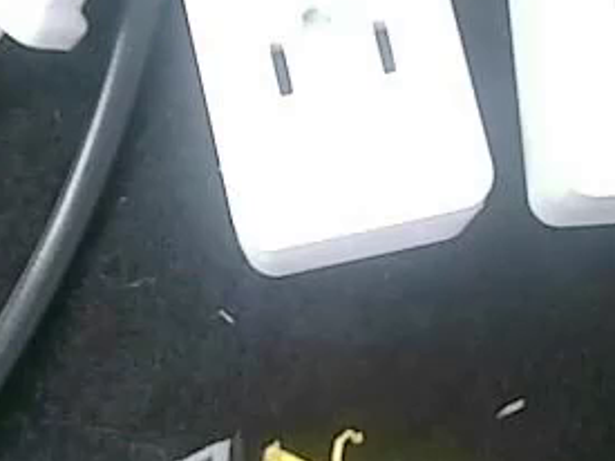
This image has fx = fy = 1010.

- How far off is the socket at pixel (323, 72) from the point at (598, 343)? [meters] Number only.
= 0.051
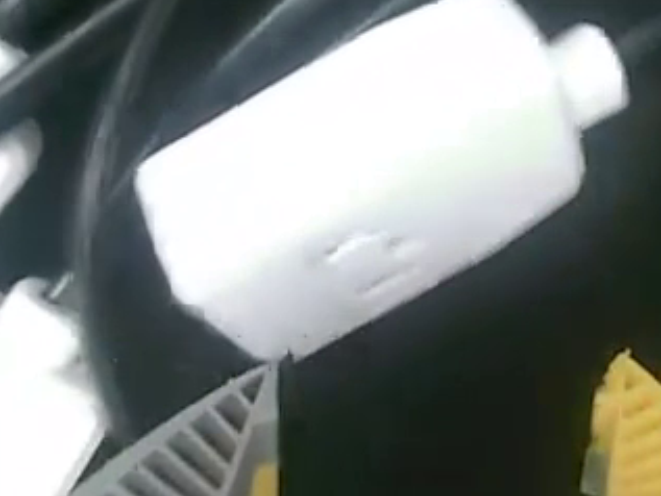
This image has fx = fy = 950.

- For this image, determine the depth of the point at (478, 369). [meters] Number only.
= 0.137
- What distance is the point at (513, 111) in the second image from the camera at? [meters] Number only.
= 0.095
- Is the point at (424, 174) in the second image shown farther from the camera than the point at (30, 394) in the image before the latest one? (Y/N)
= N
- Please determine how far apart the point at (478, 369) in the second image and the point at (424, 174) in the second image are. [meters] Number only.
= 0.048
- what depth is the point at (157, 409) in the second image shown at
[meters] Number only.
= 0.131
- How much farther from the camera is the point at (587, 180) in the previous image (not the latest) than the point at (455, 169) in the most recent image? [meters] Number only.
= 0.022
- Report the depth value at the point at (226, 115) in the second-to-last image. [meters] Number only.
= 0.121
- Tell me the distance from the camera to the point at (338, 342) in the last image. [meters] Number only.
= 0.135
